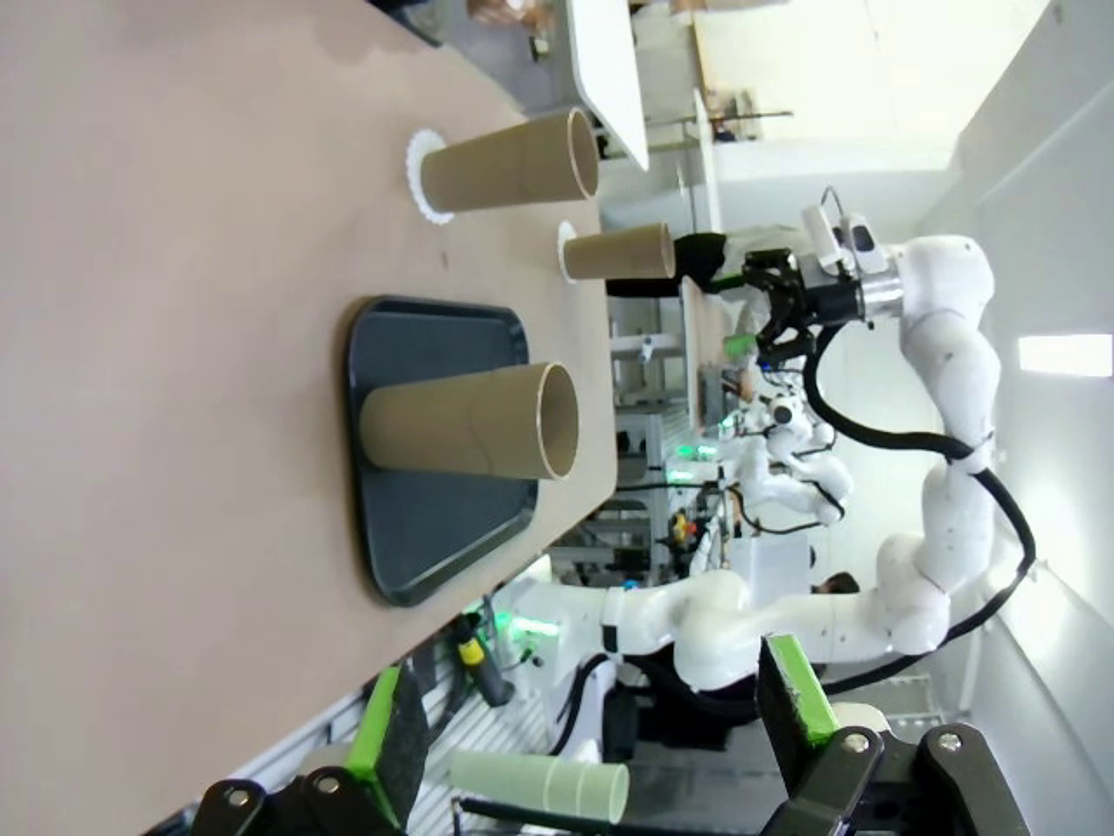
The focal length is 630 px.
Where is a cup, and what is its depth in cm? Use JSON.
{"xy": [505, 422], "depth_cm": 42.2}
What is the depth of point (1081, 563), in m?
2.32
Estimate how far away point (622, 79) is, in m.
1.33
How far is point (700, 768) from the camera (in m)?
4.45
